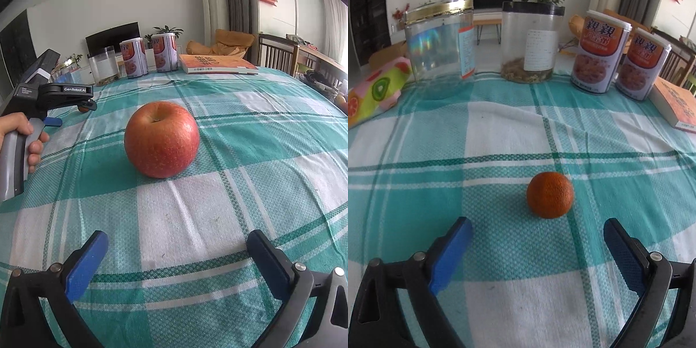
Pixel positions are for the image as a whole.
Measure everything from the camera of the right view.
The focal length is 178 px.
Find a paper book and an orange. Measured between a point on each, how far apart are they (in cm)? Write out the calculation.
Paper book: pixel (684, 109), depth ≈ 23.7 cm
Orange: pixel (550, 194), depth ≈ 11.0 cm
Difference across the image ≈ 30.2 cm
Depth difference = 23.7 - 11.0 = 12.7 cm
Total distance = √(difference across the image² + depth difference²) = √(30.2² + 12.7²) = 32.8 cm
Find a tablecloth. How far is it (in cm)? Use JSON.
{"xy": [510, 129], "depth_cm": 16.9}
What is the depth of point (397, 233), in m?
0.099
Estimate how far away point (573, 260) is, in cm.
10.9
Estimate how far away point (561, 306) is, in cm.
9.0
